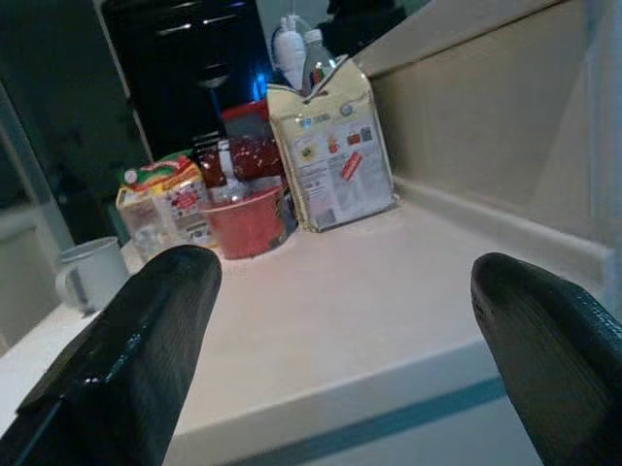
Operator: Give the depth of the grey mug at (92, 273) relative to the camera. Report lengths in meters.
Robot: Approximately 0.504 meters.
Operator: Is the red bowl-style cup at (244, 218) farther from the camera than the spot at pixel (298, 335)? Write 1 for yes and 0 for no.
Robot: 1
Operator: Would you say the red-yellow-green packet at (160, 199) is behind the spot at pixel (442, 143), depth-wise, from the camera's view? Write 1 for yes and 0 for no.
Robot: 1
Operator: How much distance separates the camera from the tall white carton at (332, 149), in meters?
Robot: Approximately 0.556 meters.
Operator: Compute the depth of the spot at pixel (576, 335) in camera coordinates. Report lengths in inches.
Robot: Approximately 2.6 inches.
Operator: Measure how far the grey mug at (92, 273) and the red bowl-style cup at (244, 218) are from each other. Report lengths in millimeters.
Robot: Approximately 203 millimeters.
